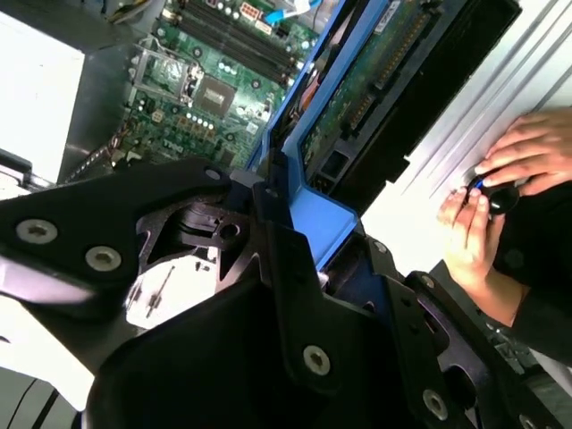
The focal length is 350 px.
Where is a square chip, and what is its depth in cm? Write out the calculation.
Location: (215, 96)
Edges: (198, 88), (231, 105)
Apparent size = √((231 - 198)² + (105 - 88)²) = 37 px
Actual size ≈ 4.3 cm
Depth = focal length · actual size / apparent size = 350 · 4.3 / 37 = 40.7 cm
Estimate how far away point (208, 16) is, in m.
0.379
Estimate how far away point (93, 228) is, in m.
0.071
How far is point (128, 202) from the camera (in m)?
0.082
